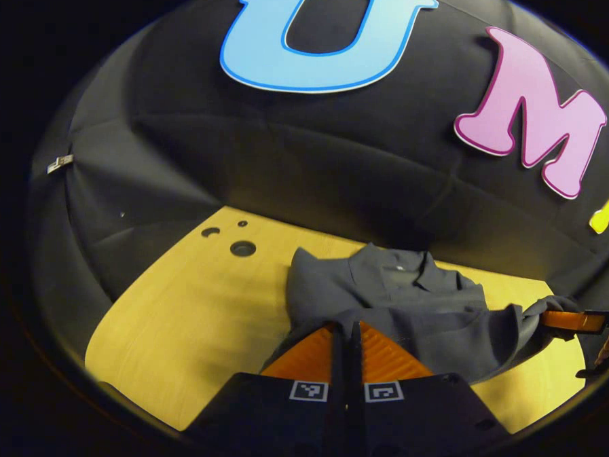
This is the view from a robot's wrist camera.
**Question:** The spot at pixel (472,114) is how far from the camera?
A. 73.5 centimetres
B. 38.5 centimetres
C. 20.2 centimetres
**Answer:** C.

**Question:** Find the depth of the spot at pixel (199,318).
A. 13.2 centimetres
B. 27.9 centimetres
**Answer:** B.

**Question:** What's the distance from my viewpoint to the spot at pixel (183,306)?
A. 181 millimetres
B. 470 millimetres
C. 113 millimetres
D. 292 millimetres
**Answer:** D.

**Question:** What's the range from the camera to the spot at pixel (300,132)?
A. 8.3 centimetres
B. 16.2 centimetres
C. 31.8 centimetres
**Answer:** C.

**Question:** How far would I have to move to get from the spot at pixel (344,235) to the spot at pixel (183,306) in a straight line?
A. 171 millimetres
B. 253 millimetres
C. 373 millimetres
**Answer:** C.

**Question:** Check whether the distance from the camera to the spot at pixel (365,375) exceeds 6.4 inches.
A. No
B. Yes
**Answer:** A.

